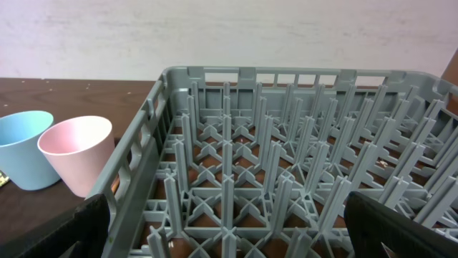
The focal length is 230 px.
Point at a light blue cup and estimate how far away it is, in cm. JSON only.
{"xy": [29, 170], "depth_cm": 27.7}
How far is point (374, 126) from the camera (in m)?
0.411
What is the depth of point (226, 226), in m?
0.245
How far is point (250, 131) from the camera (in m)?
0.416
